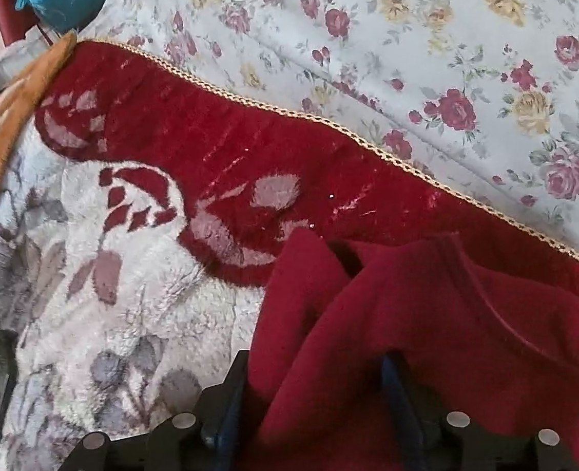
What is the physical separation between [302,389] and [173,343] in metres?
0.08

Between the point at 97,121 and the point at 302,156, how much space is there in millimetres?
215

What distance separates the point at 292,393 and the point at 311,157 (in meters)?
0.15

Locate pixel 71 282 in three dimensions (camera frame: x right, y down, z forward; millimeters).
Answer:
(-184, 32, 217)

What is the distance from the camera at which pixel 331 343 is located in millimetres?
105

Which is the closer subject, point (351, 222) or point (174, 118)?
point (351, 222)

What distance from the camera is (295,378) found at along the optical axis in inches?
3.85

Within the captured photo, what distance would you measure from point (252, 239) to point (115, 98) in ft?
0.75

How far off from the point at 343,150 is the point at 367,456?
18.4 centimetres

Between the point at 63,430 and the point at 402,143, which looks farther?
the point at 402,143

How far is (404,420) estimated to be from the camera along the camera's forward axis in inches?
2.98

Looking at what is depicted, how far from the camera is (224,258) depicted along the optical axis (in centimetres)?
17.1

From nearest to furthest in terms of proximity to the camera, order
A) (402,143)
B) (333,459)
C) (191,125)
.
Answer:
(333,459) → (402,143) → (191,125)

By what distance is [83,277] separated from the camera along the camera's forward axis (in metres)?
0.21

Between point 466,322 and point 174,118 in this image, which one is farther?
point 174,118

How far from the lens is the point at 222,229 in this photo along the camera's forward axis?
0.582ft

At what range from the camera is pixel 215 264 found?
0.17 m

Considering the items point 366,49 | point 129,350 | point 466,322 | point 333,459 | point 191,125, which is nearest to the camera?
point 333,459

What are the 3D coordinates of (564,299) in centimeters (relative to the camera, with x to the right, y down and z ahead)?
(13.6, 2.6, 11.1)

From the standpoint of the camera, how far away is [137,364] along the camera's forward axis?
14.5 cm

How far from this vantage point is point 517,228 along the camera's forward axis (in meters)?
0.16

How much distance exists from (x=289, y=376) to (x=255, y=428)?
0.072 ft

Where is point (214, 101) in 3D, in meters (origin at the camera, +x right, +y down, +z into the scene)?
(-0.071, -0.126, 0.271)
